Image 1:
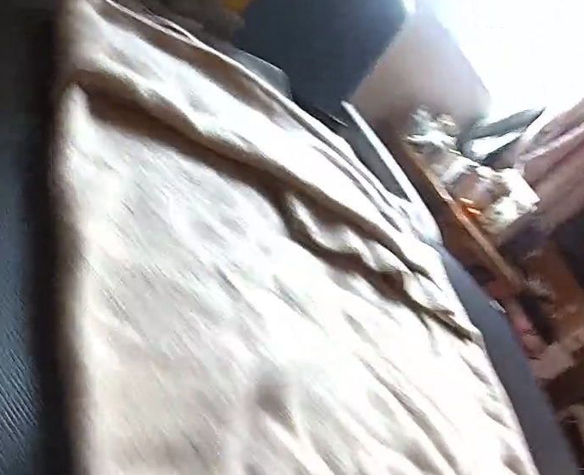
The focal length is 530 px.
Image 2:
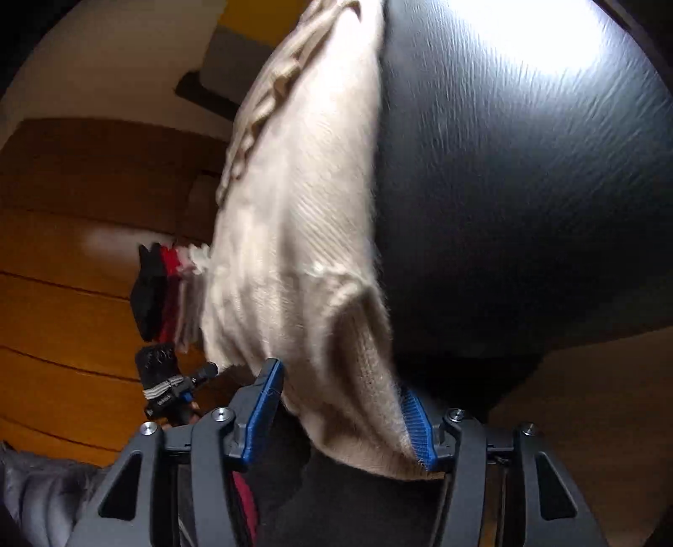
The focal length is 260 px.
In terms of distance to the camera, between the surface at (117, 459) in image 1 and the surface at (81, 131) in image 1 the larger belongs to the surface at (81, 131) in image 1.
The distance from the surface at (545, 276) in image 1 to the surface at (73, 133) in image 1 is 2.56 metres.
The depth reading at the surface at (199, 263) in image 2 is 0.62 metres.
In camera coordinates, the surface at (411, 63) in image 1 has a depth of 1.68 metres.
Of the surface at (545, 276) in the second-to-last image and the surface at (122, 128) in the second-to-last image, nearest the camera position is the surface at (122, 128) in the second-to-last image.
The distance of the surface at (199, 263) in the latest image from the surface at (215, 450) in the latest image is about 0.66 metres.
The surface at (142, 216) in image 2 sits 1.03 metres from the camera.
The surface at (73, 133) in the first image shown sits 0.22 metres from the camera.
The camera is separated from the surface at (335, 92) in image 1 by 1.30 metres.
